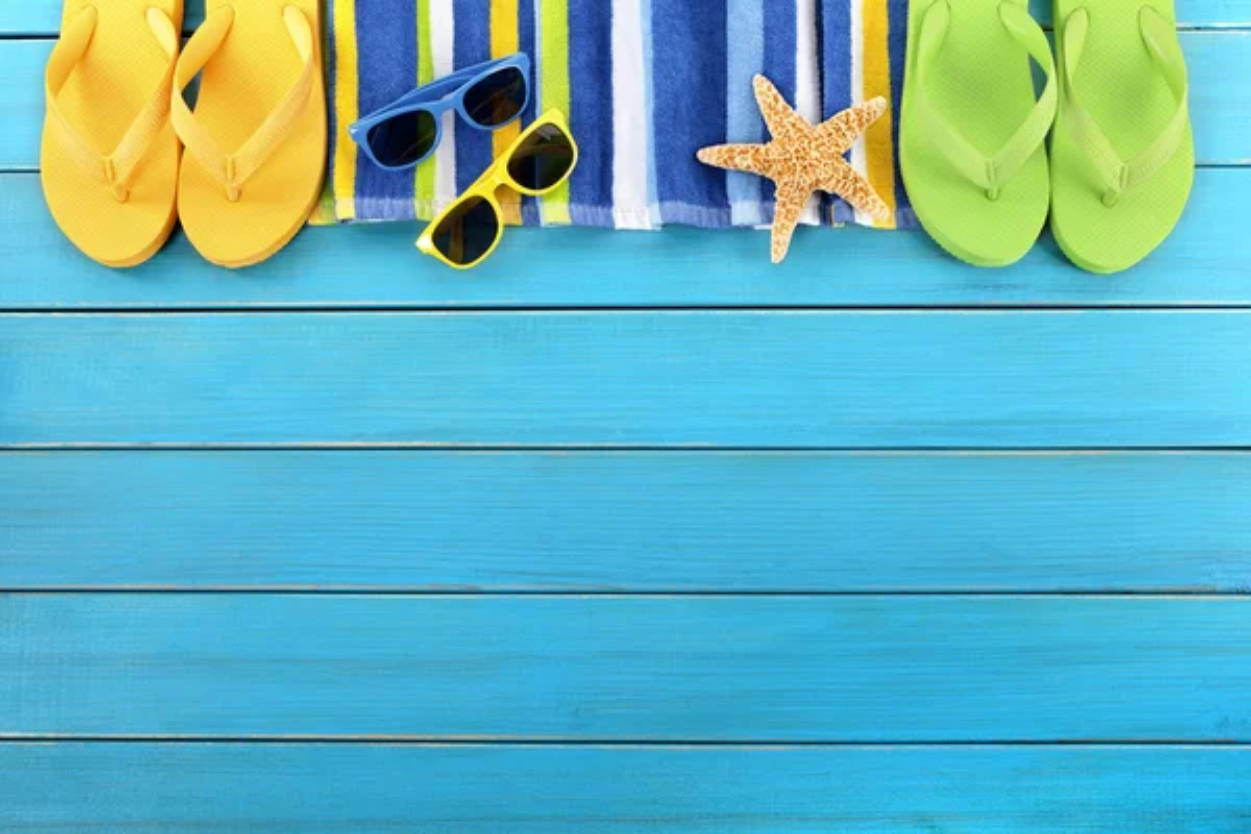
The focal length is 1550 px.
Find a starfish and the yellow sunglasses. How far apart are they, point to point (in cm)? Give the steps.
Starfish: pixel (803, 159), depth ~ 115.5 cm
Yellow sunglasses: pixel (505, 172), depth ~ 115.7 cm
Gap across the image ~ 22.3 cm
Depth gap = 115.7 - 115.5 = 0.2 cm
Distance = sqrt(gap across the image**2 + depth gap**2) = sqrt(22.3**2 + 0.2**2) = 22.3 cm
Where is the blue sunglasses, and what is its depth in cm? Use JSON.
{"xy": [438, 96], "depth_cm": 117.0}
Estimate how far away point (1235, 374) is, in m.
1.193
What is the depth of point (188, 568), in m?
1.197
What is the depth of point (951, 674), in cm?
118.8
